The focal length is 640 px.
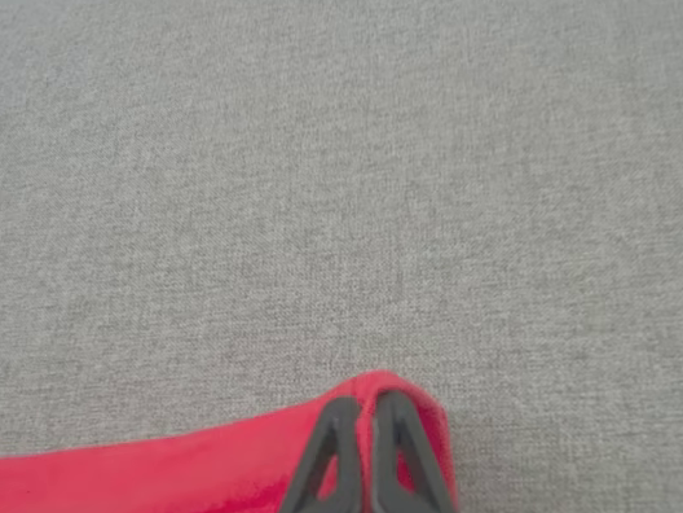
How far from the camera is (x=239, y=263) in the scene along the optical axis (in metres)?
0.189

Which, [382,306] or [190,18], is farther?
[190,18]

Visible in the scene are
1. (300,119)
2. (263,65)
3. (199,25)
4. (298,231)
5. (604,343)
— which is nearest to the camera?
(604,343)

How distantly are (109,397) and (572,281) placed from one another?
12.9 centimetres

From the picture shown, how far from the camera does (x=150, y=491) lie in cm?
13.7

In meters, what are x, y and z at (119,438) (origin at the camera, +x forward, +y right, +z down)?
(0.170, -0.061, 0.049)

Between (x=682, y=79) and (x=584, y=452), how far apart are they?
10.7 centimetres

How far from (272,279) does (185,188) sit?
5.1 cm

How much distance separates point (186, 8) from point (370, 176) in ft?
0.426

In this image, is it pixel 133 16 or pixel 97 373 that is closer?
pixel 97 373

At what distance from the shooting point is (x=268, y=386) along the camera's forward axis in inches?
6.48

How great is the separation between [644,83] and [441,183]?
6.1 cm

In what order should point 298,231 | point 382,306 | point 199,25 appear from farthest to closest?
1. point 199,25
2. point 298,231
3. point 382,306

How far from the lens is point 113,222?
214mm

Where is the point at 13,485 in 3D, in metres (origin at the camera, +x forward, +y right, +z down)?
(0.156, -0.084, 0.058)

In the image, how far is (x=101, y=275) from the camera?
20.3 cm

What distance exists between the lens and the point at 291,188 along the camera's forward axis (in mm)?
197

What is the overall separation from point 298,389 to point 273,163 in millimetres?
77

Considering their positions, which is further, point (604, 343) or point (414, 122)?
point (414, 122)

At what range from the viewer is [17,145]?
0.839ft

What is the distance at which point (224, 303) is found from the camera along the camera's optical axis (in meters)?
0.183

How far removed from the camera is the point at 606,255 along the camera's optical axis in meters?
0.156

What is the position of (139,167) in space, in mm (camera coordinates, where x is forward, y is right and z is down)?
(225, -69, -29)
